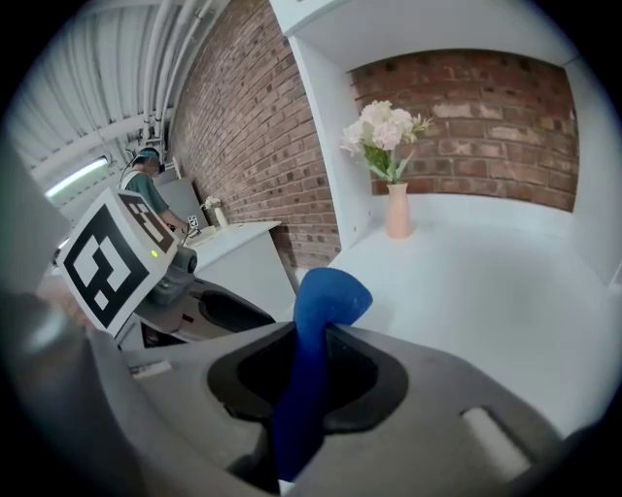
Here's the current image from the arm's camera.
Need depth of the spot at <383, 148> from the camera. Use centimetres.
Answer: 18.5 centimetres
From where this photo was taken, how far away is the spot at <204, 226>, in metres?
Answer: 1.721 metres
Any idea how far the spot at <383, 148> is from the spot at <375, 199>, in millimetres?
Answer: 279 millimetres
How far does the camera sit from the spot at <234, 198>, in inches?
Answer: 44.6 inches
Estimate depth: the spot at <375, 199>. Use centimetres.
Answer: 44.5 centimetres
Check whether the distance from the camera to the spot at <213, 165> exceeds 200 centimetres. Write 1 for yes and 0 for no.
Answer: 0
